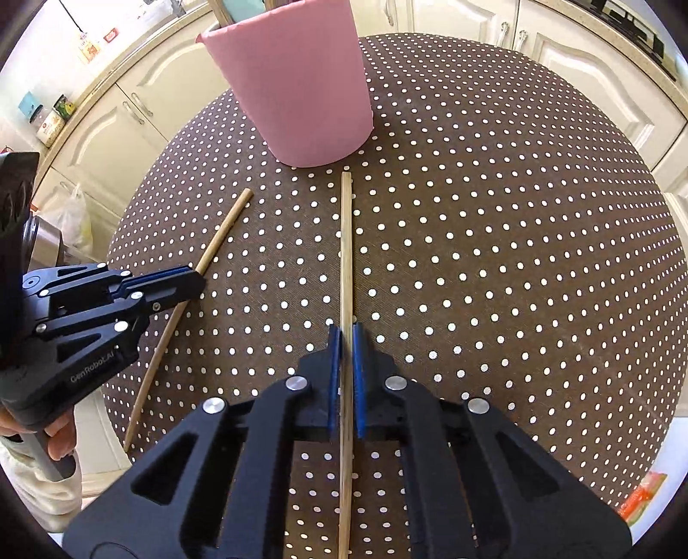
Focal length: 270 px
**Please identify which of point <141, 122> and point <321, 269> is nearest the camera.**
point <321, 269>

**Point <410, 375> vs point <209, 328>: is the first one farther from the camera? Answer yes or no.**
no

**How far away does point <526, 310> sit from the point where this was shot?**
approximately 11.2 cm

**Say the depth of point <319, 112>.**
approximately 12.1 cm

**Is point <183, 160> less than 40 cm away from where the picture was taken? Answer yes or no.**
yes

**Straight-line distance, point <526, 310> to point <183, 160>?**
approximately 29.0 cm

